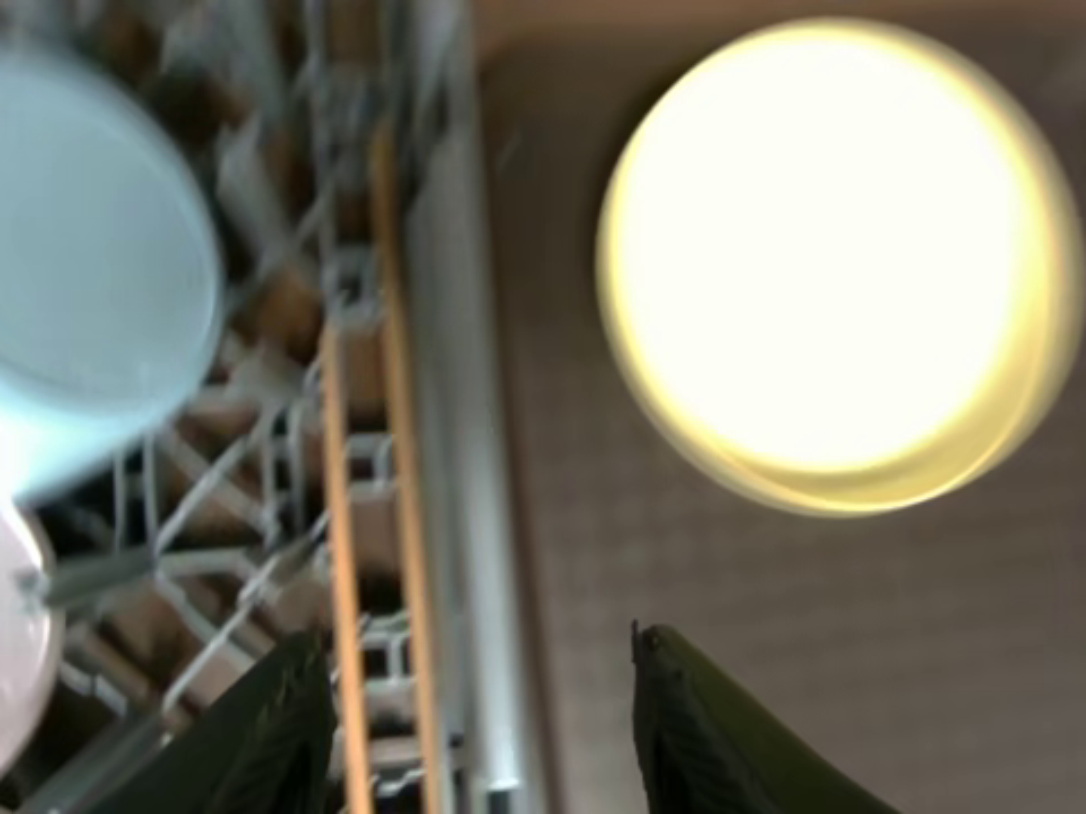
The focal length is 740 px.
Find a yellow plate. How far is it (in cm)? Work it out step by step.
Pixel: (842, 240)
Opposite edges: (665, 94), (1016, 444)
Size in pixels = √((1016 - 665)² + (444 - 94)²) = 496 px
True size ≈ 19.1 cm
Depth = focal length · true size / size in pixels = 740 · 19.1 / 496 = 28.5 cm
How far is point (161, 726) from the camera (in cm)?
23.9
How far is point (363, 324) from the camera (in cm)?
26.4
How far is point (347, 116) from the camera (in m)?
0.268
